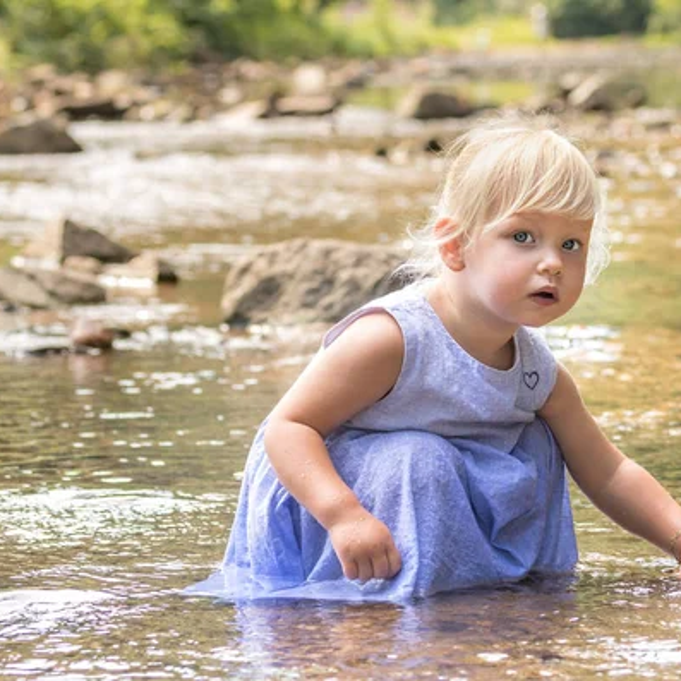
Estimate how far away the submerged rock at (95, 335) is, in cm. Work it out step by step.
Endpoints: (70, 335), (115, 336)
Physical size: about 16.4 cm
Size in pixels = sqrt((115 - 70)^2 + (336 - 335)^2) = 45 px
Focal length: about 1880 px
Distance = focal length * physical size / size in pixels = 1880 * 16.4 / 45 = 685.2 cm
